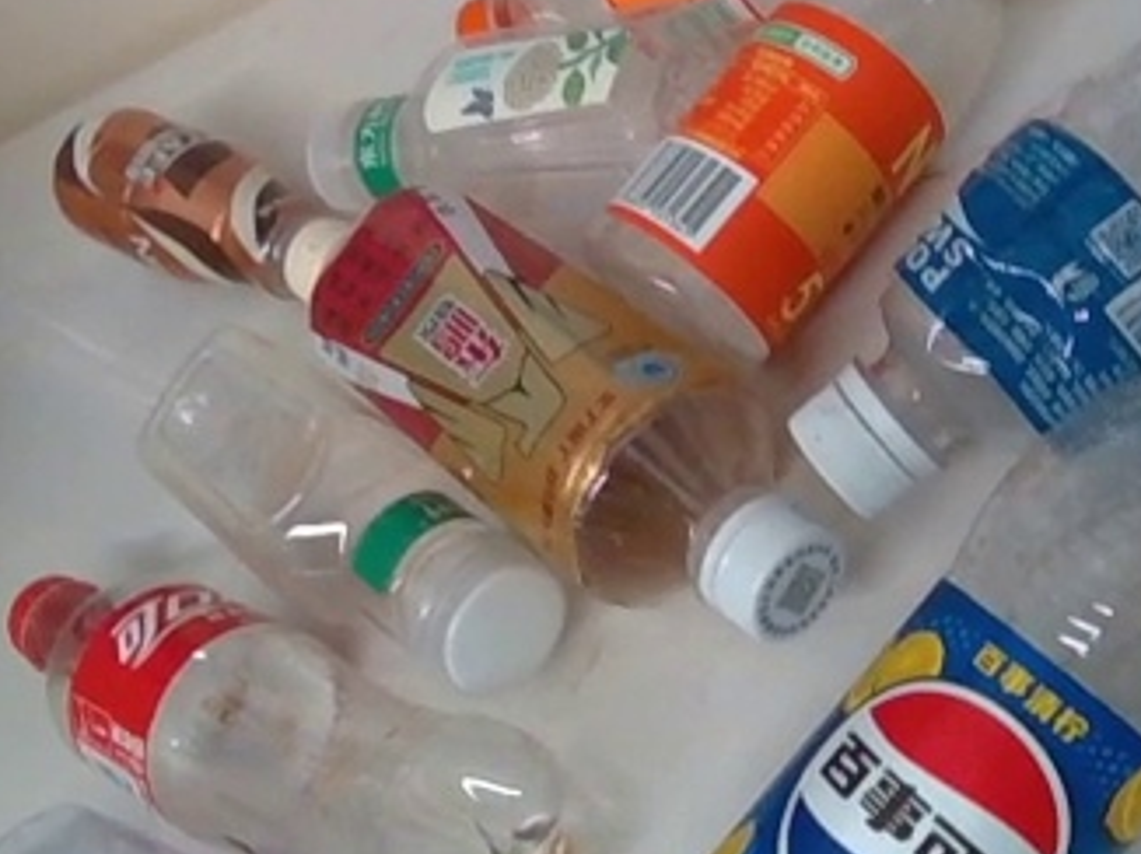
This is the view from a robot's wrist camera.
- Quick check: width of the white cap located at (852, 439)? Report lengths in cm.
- 2.0cm
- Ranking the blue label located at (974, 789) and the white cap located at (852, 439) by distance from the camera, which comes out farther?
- the white cap
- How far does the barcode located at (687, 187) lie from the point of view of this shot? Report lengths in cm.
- 34.4cm
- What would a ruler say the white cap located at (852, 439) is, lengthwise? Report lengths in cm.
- 2.9cm
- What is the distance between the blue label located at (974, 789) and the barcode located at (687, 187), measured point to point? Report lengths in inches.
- 6.4in
